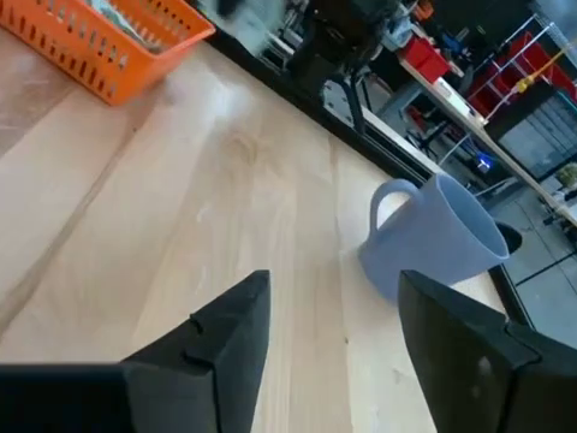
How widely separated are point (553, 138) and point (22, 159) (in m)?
2.633

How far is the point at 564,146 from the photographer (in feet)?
7.302

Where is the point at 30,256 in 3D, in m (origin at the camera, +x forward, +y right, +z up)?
(0.179, -0.118, -0.018)

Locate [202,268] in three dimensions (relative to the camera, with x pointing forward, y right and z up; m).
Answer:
(0.237, -0.052, -0.032)

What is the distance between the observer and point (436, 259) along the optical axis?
0.988 feet

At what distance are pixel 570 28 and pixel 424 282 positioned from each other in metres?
5.480

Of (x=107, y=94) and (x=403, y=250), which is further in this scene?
(x=403, y=250)

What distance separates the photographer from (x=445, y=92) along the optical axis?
2.161 meters

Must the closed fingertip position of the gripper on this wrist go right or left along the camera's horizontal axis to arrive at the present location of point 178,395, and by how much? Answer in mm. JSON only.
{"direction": "left", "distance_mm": 25}

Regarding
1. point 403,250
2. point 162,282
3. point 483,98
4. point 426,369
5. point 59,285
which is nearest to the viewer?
point 426,369

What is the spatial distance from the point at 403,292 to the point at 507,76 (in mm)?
4967

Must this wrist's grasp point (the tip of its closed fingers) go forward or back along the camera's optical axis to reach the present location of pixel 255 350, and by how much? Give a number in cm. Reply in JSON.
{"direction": "back", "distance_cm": 2.4}

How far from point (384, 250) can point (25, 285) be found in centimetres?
25.5

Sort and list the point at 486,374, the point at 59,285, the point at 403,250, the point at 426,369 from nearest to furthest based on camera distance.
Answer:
1. the point at 486,374
2. the point at 426,369
3. the point at 59,285
4. the point at 403,250

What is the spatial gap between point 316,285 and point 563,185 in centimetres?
279.0

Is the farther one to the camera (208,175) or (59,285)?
(208,175)

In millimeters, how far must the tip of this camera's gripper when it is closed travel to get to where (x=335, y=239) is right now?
245

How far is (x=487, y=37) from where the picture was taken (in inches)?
167.56

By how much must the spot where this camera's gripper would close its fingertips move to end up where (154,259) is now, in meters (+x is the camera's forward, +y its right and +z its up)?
(0.110, -0.088, -0.005)

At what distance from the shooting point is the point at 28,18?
0.799ft

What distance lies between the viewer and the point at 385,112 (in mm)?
2465

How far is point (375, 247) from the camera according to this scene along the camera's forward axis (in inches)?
13.42

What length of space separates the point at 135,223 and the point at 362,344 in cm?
18.0

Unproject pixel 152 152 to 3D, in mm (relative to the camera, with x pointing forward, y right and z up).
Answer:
(272, -95, 45)

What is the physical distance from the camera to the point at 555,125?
2141 mm

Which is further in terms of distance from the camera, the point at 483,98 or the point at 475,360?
the point at 483,98

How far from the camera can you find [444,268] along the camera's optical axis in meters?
0.304
